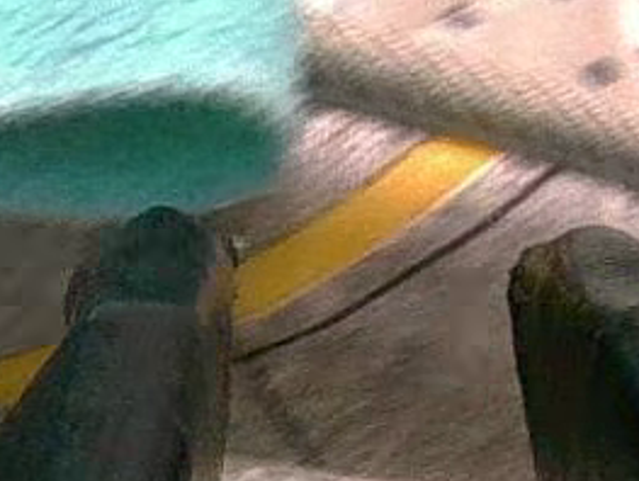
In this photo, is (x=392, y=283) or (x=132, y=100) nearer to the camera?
(x=132, y=100)

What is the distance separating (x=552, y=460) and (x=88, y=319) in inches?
1.78

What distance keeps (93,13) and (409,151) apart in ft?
0.150

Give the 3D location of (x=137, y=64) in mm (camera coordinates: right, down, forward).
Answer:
(-17, -17, 94)

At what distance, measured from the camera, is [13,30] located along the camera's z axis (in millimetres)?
92

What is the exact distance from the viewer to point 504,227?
133 mm

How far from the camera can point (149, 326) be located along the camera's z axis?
3.04 inches

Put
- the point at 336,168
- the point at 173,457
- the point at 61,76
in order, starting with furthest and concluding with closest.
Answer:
1. the point at 336,168
2. the point at 61,76
3. the point at 173,457

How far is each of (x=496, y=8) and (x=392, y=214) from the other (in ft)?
0.118

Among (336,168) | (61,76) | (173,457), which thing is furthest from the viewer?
(336,168)

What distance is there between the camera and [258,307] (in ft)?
0.423

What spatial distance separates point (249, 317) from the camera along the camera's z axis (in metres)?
0.129

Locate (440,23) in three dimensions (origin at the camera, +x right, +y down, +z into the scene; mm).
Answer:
(16, -29, 132)

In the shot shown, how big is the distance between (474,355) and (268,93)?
59 mm

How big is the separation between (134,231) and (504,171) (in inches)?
2.06

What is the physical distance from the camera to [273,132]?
0.341ft

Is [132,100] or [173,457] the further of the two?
[132,100]

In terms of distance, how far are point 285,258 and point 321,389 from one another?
2.4 centimetres

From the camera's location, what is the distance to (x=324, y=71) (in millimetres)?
119

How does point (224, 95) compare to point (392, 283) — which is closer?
point (224, 95)

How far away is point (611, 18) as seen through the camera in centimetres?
15.2

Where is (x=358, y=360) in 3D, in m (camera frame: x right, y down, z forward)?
(0.005, 0.017, 0.138)

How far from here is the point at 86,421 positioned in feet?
0.214
